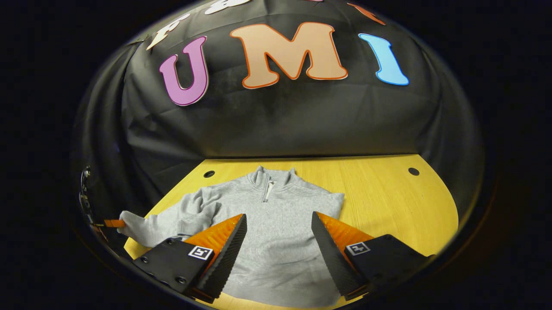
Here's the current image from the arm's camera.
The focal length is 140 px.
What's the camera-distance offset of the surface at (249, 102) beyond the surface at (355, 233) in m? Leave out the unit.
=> 0.368
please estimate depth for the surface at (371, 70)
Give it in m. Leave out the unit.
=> 0.317
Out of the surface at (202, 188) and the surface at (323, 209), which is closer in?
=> surface at (323, 209)
